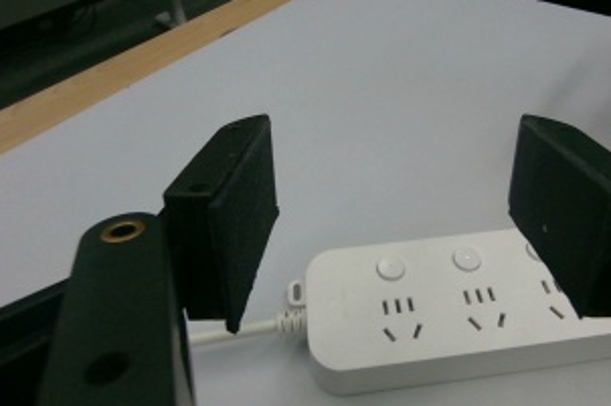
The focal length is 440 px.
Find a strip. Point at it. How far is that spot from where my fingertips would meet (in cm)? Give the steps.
Where the fingertips would meet: at (383, 148), depth ~ 10.8 cm
Strip: at (462, 316), depth ~ 21.9 cm
Forward = object depth - fingertip depth = 21.9 - 10.8 = 11.1 cm
Right of the fingertips ~ 4.4 cm
Down from the fingertips ~ 7.9 cm
Straight-line distance = sqrt(forward**2 + right**2 + down**2) = sqrt(11.1**2 + 4.4**2 + 7.9**2) = 14.3 cm
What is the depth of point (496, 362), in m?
0.216
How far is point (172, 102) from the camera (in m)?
0.402
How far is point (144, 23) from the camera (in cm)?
204.7
